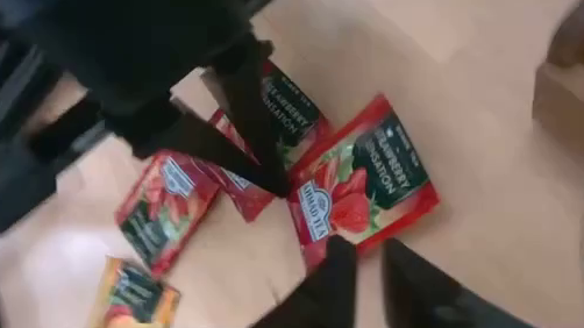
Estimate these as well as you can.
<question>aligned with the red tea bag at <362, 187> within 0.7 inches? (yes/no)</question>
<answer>Yes.</answer>
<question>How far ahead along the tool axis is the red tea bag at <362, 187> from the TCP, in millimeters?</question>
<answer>82</answer>
